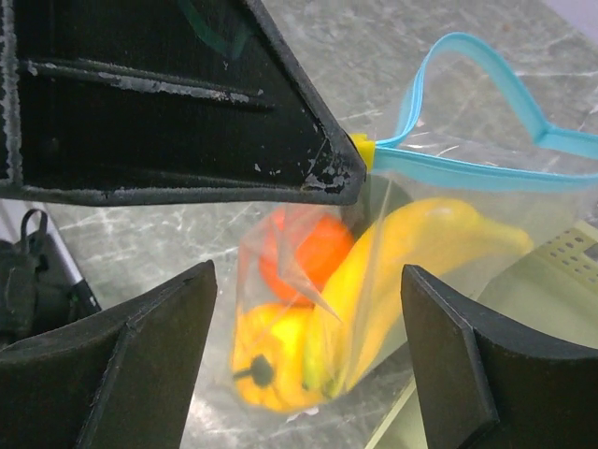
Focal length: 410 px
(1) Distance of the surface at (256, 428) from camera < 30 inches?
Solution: yes
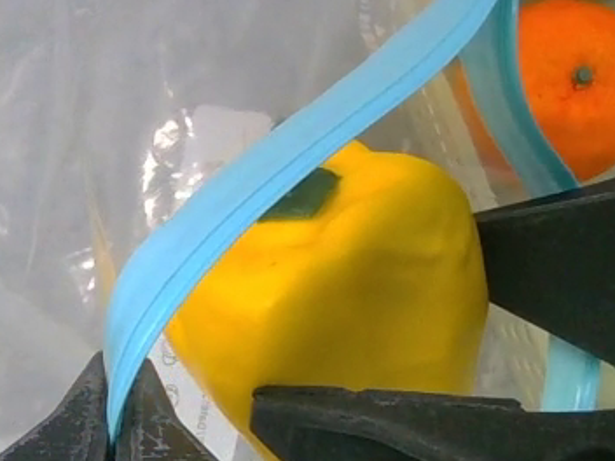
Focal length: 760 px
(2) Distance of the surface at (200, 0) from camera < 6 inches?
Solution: no
